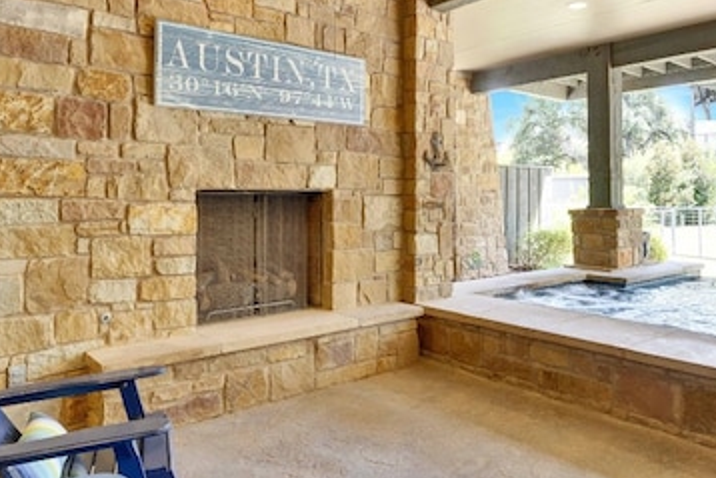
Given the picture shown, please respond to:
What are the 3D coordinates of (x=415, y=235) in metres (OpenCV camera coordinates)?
(0.44, -0.04, 4.25)

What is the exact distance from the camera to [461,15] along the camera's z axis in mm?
5297

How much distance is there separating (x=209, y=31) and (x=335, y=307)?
1977 millimetres

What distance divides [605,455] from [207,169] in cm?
262

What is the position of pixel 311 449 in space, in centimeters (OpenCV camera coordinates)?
(-21, 101, 290)

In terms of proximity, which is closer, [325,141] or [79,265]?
[79,265]

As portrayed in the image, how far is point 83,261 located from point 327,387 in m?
1.62

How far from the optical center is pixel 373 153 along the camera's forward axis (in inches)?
163

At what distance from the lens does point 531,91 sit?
837 cm

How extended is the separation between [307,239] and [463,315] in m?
1.24

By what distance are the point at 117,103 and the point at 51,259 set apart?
87cm

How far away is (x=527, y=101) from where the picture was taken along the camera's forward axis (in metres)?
11.5

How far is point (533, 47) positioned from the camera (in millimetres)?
6462

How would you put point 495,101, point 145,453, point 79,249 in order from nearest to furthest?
point 145,453, point 79,249, point 495,101

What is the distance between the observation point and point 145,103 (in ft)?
10.5

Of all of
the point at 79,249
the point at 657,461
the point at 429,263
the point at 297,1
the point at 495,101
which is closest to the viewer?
the point at 657,461

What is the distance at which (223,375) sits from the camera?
3366 mm

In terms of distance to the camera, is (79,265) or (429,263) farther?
(429,263)

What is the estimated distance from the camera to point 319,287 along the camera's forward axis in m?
4.15

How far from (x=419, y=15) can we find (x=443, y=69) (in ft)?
1.50

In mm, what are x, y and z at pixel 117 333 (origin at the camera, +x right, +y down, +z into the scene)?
(-1279, 489, 3243)

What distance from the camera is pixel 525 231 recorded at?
8.78m
